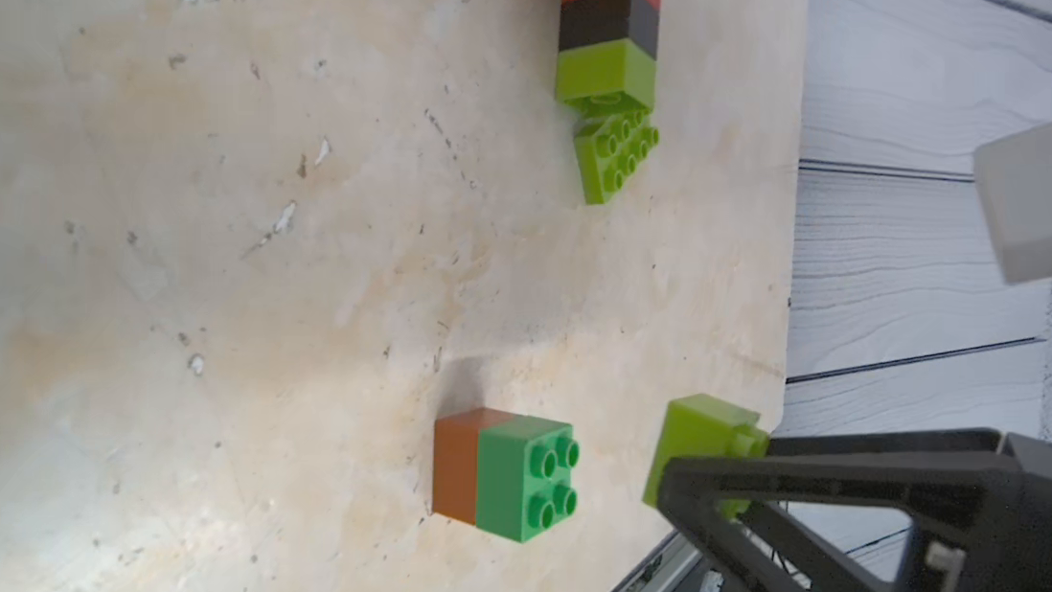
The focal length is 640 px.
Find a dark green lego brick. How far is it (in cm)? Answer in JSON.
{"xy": [528, 448], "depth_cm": 20.3}
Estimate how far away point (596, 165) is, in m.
0.289
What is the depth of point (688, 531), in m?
0.180
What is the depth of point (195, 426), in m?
0.153
